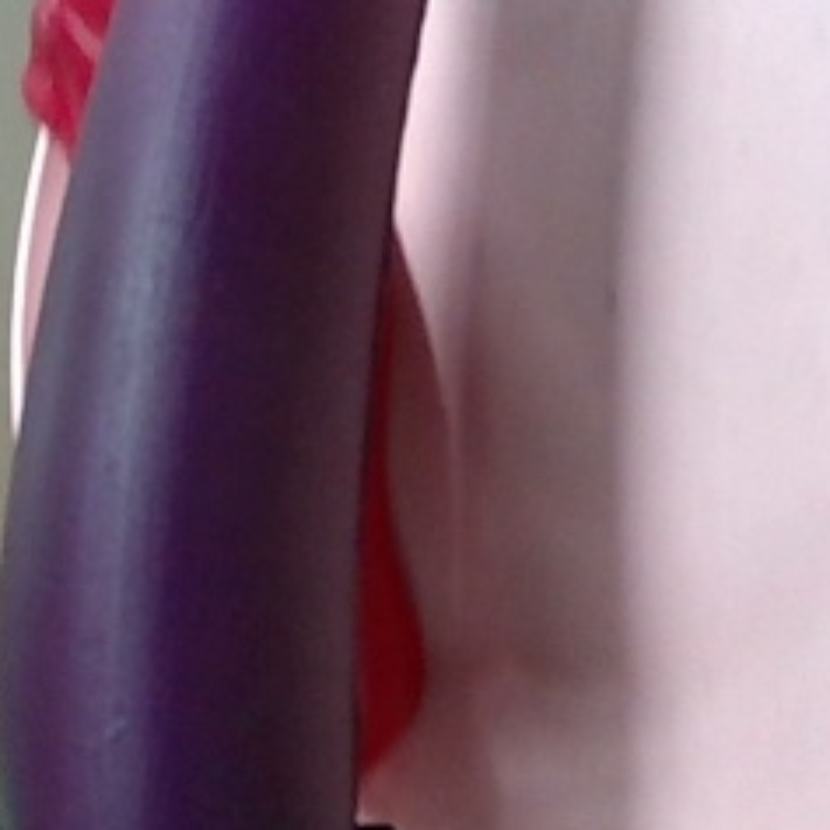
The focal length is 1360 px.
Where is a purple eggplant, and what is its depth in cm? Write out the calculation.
Position in the image: (183, 488)
Edges: (29, 395), (360, 428)
Size in pixels = √((360 - 29)² + (428 - 395)²) = 333 px
Physical size ≈ 3.0 cm
Distance from the camera = focal length × physical size / size in pixels = 1360 × 3.0 / 333 = 12.3 cm
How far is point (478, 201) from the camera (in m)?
0.206
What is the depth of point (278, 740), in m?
0.115
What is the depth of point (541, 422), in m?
0.194
